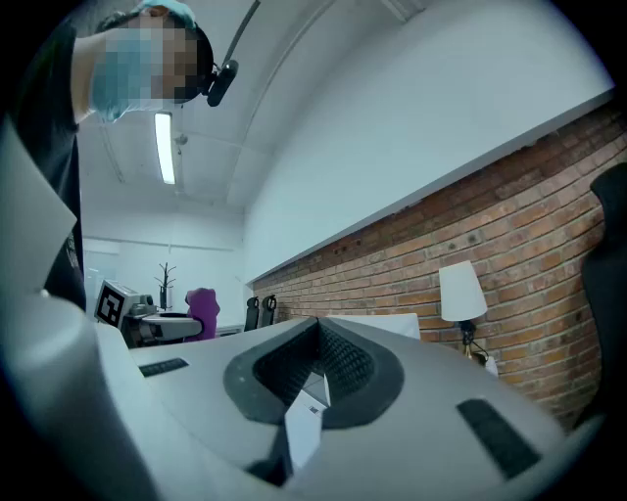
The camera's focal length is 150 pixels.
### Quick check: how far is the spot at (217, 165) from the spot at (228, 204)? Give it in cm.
About 107.3 cm, straight-line.

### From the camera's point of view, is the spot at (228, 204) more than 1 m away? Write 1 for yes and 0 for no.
1

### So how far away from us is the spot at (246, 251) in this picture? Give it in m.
Around 2.623 m.

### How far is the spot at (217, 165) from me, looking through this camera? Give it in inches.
The spot at (217, 165) sits about 75.6 in away.

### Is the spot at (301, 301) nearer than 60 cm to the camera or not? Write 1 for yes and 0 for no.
0

